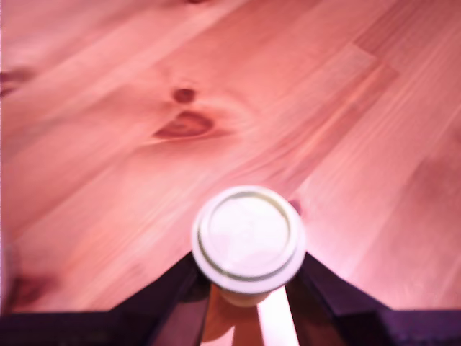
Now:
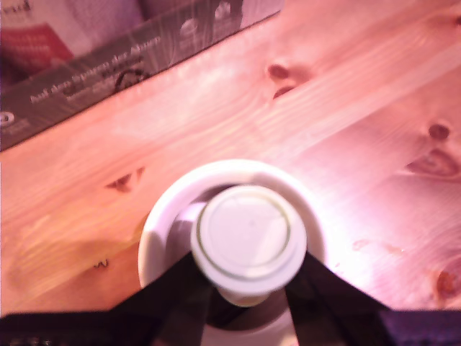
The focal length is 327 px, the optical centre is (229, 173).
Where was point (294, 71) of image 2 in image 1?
[13, 73]
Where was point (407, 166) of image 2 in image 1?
[153, 135]
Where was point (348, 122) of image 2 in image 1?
[81, 107]
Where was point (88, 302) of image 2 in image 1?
out of view
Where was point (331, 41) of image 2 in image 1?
[57, 39]
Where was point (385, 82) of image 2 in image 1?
[120, 63]
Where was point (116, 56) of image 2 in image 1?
out of view
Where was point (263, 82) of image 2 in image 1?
out of view
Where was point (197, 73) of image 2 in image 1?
out of view
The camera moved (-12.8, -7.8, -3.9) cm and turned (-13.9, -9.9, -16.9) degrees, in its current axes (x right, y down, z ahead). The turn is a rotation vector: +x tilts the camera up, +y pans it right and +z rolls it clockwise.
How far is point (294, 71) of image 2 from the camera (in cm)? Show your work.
In image 1: (13, 73)
Lens distortion: small
Corrected for the turn = (13, 73) rotated by (13.9, 9.9, 16.9) degrees = (114, -63)
Parallax in x = 114 - 294 = -180 px
Pixels from centre = 114 - 229 = -115 px
Depth = (focal length · move right - pixels from centre · move ahead) / parallax = (327 · (-12.8) - (-115) · (-3.9)) / (-180) = (-4185.6 - 448.5) / (-180) = -4634.1 / (-180) = 25.7 cm
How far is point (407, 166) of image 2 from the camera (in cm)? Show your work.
In image 1: (153, 135)
Lens distortion: small
Corrected for the turn = (153, 135) rotated by (13.9, 9.9, 16.9) degrees = (234, 40)
Parallax in x = 234 - 407 = -173 px
Pixels from centre = 234 - 229 = 5 px
Depth = (focal length · move right - pixels from centre · move ahead) / parallax = (327 · (-12.8) - 5 · (-3.9)) / (-173) = (-4185.6 - (-19.5)) / (-173) = -4166.1 / (-173) = 24.1 cm
